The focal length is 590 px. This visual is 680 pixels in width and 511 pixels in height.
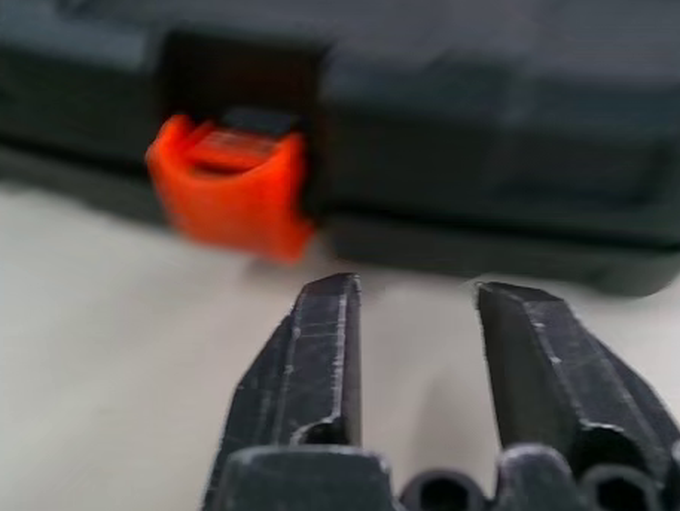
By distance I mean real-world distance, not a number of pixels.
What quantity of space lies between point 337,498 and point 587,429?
29 millimetres

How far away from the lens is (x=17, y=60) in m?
0.132

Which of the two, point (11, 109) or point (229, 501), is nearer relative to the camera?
point (229, 501)

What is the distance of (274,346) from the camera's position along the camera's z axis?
0.076m

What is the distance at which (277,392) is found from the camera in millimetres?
68

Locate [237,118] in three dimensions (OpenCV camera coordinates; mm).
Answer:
(-23, -30, 133)

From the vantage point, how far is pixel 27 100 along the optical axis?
14.1cm

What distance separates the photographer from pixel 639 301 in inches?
6.34

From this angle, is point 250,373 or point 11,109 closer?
point 250,373

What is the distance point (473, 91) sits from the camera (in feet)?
0.368

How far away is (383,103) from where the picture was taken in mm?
113

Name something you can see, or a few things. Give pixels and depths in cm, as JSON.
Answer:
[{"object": "latch", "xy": [229, 192], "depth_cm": 12.3}]

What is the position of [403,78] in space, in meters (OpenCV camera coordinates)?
(0.012, -0.034, 0.113)

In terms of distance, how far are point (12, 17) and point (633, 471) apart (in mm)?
143

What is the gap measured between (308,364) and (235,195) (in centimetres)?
6.1

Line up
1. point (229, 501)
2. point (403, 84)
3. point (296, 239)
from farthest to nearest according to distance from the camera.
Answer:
point (296, 239) > point (403, 84) > point (229, 501)

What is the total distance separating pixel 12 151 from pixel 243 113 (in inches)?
2.83

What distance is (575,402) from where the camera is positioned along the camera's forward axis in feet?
0.216
